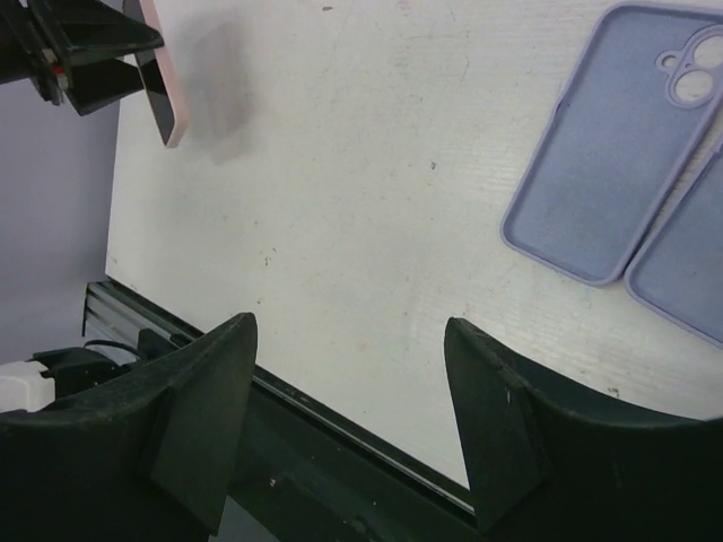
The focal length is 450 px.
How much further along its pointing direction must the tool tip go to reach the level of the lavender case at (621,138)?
approx. 13.7 centimeters
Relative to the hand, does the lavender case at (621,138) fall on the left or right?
right
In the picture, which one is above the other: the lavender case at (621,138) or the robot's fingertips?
the lavender case at (621,138)
